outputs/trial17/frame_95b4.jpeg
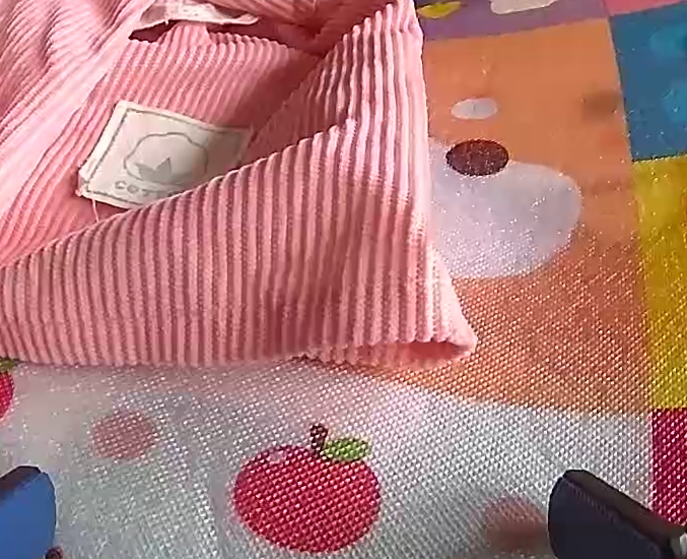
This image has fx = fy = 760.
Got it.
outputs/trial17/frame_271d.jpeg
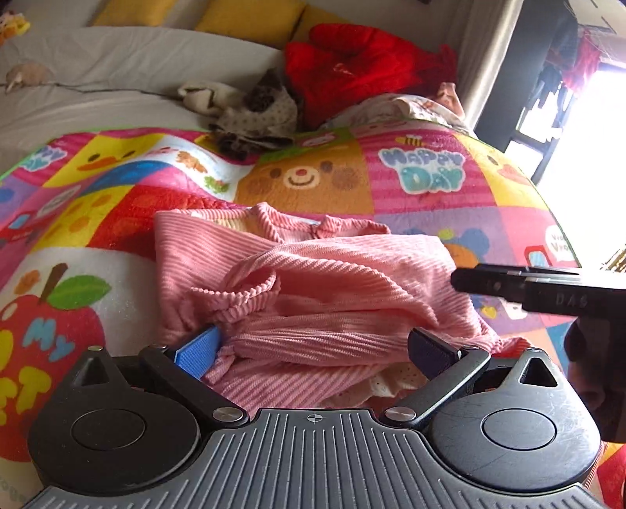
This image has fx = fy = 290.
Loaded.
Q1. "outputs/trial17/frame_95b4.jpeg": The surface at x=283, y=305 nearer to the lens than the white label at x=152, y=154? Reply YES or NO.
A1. YES

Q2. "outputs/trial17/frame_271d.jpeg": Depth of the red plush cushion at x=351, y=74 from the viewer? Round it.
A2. Roughly 0.72 m from the viewpoint.

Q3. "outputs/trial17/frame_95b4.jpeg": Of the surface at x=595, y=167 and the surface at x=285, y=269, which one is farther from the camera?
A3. The surface at x=595, y=167, it's more distant.

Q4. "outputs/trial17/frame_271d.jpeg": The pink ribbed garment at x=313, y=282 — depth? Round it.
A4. About 0.16 m.

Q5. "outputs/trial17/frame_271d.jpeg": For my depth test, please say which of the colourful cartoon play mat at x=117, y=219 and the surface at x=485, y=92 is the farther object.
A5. The surface at x=485, y=92.

